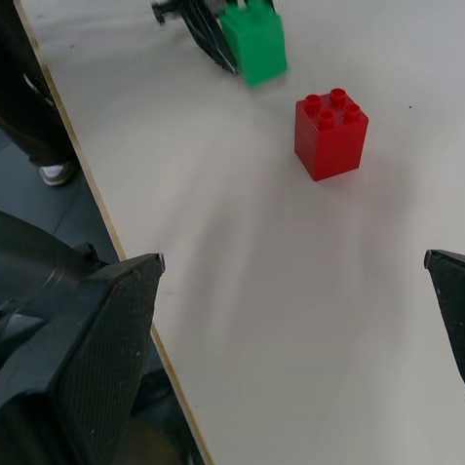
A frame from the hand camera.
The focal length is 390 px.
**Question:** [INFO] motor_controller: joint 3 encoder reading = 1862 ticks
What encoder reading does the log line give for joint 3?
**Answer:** The encoder reading for joint 3 is 1862 ticks.

**Question:** Distance of the green cube near (256, 44) from the lens, in inches? Round it. Answer in a sentence.
**Answer:** The camera sees the green cube near (256, 44) at a depth of 10 inches.

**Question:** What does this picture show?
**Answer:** A gripper's dark jaws are open over a pale tabletop with a red toy brick and a green block on it.

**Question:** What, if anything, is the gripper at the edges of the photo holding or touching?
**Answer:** The gripper isn't holding or touching anything.

**Question:** How far is it from the green cube near (256, 44) over to the red cube near (332, 133), in inches? Round it. Answer in a sentence.
**Answer:** The green cube near (256, 44) and the red cube near (332, 133) are 4 inches apart.

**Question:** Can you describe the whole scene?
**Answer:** A pale table with a light brown edge fills most of the view, with a red studded toy brick and a green block towards the top. A black object is beside the green block, and dark gripper jaws reach in from the left and right. Past the table's left edge, a person's dark trouser leg and shoe can be seen above a dark floor.

